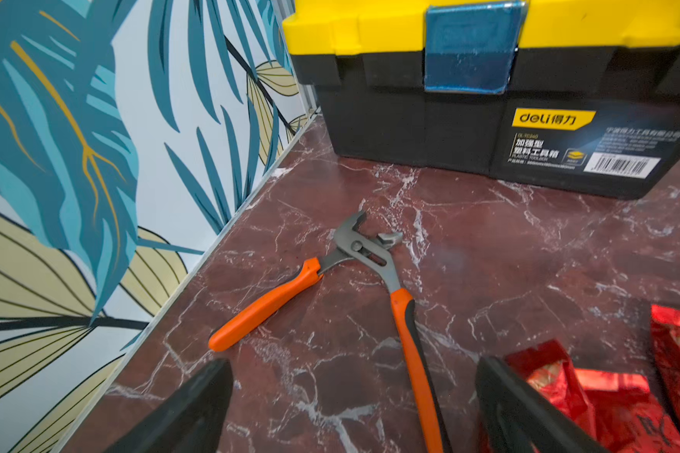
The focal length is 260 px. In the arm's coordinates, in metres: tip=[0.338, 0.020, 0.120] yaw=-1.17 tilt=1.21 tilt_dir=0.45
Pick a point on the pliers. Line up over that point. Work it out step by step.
Pliers: pixel (370, 250)
Spot straight below the gripper: (374, 416)
Error right in the image ≈ 0.005 m
Error up in the image ≈ 0.119 m
Image right, in the arm's axes = (cos(yaw), sin(yaw)) = (cos(-1.17), sin(-1.17)) = (0.390, -0.921)
Image up, in the arm's axes = (-sin(yaw), cos(yaw)) = (0.921, 0.390)
Move = error right × image right + error up × image up = 0.005 × (0.390, -0.921) + 0.119 × (0.921, 0.390) = (0.112, 0.042) m
New position = tip + move = (0.338, 0.020) + (0.112, 0.042) = (0.450, 0.062) m
Distance to move = √(0.112² + 0.042²) = 0.120 m
Lined up before moving (within 0.02 m)? 0.120 ≥ 0.02, so no
